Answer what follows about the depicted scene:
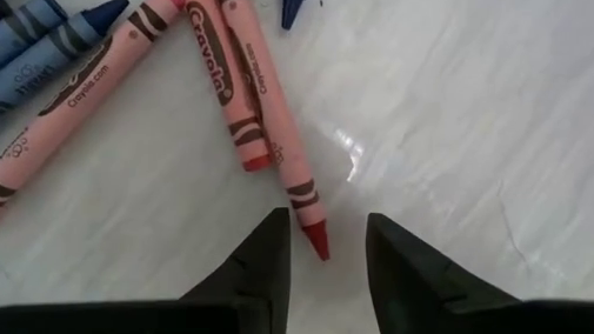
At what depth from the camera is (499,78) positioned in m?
0.12

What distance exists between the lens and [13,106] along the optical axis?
99 millimetres

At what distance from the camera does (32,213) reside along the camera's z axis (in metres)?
0.11

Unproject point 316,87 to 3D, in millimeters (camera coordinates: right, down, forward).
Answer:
(6, -25, 117)

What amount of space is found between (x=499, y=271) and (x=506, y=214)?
0.068ft

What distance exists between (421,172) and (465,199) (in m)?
0.02

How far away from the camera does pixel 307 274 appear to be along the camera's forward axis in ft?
0.41

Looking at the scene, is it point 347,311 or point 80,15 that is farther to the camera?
point 347,311

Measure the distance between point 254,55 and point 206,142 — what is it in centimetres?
3.3

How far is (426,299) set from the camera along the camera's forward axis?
64 mm

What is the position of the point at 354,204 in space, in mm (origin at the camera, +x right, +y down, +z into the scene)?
(18, 12, 122)

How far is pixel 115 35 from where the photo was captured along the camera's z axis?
99 mm

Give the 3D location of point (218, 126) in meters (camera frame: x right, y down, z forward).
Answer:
(-0.025, -0.013, 0.118)

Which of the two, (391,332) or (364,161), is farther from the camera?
(364,161)

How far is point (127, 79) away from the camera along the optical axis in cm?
11.2

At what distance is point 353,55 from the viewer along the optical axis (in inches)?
4.61

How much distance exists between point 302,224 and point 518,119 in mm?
78

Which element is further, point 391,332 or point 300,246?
point 300,246

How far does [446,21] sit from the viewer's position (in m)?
0.12

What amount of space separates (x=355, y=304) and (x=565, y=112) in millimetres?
94

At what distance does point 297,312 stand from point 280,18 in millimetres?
92
